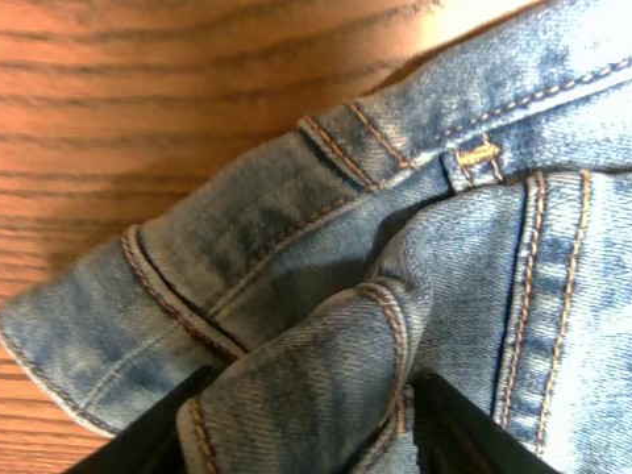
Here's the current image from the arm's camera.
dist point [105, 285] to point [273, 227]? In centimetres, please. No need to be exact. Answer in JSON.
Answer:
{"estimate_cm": 4}
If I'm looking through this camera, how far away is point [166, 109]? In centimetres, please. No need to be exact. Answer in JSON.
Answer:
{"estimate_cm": 9}
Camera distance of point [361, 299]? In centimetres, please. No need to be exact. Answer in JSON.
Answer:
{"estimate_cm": 8}
